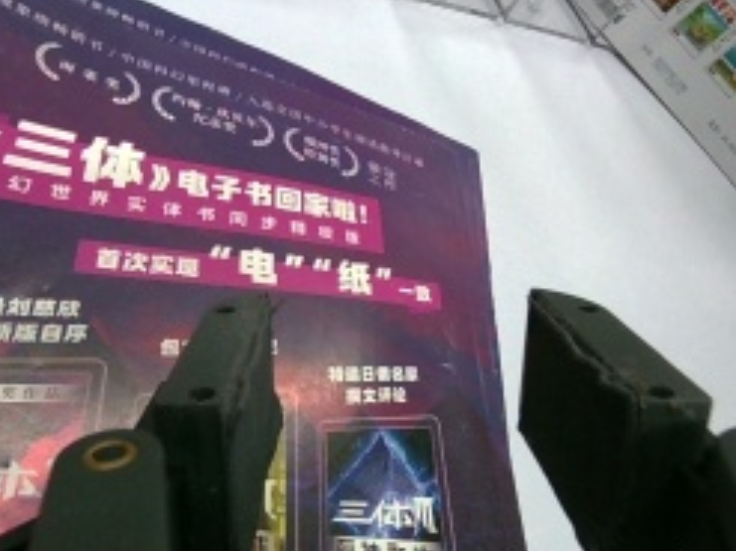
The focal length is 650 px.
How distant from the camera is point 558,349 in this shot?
91 mm

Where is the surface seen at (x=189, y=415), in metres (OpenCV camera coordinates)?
(-0.020, 0.016, 0.073)

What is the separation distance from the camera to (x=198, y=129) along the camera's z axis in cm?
19.9

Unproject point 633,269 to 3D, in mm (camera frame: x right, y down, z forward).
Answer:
(127, -3, 315)

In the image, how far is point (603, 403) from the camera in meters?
0.08

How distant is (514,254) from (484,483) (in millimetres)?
120

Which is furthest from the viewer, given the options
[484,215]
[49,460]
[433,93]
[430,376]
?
[433,93]

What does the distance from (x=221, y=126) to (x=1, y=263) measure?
84mm

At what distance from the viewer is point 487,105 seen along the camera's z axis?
0.33m

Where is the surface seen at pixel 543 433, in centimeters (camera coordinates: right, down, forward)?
(2.7, 2.4, 9.8)

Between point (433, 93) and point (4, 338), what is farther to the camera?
point (433, 93)

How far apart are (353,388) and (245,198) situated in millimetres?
66

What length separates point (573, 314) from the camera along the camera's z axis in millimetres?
95

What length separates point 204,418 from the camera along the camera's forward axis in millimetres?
73

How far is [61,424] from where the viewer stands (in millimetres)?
133

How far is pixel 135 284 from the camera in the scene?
15.9cm

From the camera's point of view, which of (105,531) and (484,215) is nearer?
(105,531)

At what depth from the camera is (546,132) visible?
34.7 centimetres

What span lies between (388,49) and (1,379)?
0.24 metres

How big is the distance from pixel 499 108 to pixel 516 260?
10.0 centimetres

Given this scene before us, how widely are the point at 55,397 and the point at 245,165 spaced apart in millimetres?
95

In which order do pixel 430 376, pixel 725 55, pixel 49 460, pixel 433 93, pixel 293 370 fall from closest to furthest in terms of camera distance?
pixel 49 460
pixel 293 370
pixel 430 376
pixel 433 93
pixel 725 55

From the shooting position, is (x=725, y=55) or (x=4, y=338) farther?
(x=725, y=55)
